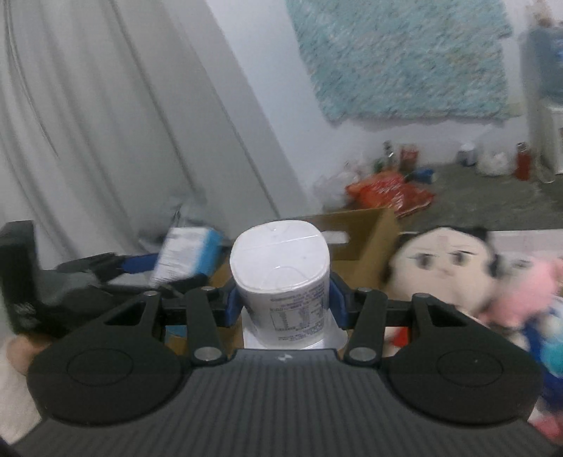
I'd like to know which is nearer the camera: the spot at pixel <91, 70> or the spot at pixel <476, 138>.
a. the spot at pixel <476, 138>
b. the spot at pixel <91, 70>
b
Between the spot at pixel <498, 190> and the spot at pixel <351, 171>, which is nearer the lens?
a. the spot at pixel <498, 190>
b. the spot at pixel <351, 171>
a
Guess how far the spot at pixel <486, 145> is from the lens.
a. 112.7 cm
b. 194.1 cm
a
Could you work out the distance between the spot at pixel <283, 117> and the spot at pixel <486, 145>?
a. 79.4 cm
b. 306.6 cm
c. 124.6 cm
d. 195.4 cm
c
Can you tell how far the spot at pixel <283, 117> is from the camera?
a. 254.8 cm
b. 147.0 cm
b
